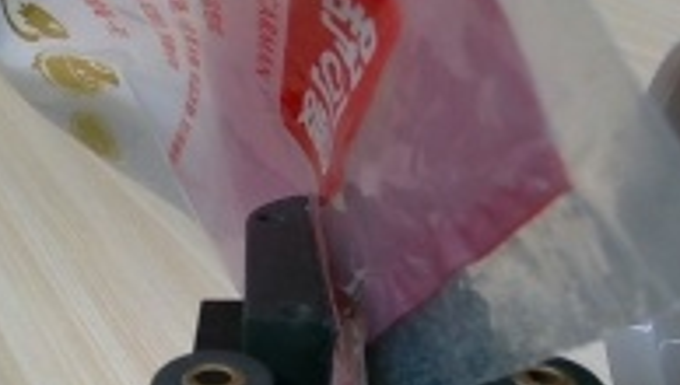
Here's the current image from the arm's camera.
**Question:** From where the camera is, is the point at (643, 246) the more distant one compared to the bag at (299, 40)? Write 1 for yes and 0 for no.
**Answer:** 0

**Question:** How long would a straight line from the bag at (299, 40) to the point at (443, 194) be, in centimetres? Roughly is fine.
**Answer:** 3 cm

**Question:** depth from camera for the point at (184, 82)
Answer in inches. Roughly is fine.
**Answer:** 5 in

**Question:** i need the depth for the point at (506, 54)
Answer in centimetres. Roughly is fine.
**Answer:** 7 cm

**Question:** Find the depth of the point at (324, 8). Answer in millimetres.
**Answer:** 84 mm

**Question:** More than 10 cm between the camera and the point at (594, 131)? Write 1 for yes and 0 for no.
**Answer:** 0

